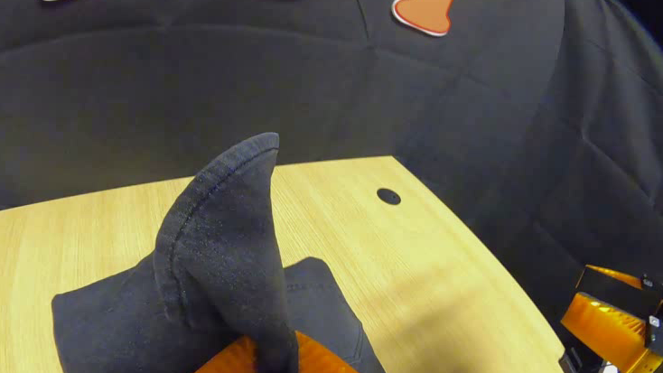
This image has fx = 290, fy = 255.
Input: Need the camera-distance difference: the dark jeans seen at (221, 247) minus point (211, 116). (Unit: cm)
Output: -31.2 cm
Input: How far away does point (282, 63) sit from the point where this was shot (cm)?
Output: 42.0 cm
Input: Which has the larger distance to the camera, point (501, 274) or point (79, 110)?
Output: point (501, 274)
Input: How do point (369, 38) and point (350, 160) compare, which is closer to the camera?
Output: point (369, 38)
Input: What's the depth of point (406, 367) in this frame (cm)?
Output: 30.1 cm
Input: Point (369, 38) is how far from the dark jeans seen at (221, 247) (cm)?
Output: 49.9 cm
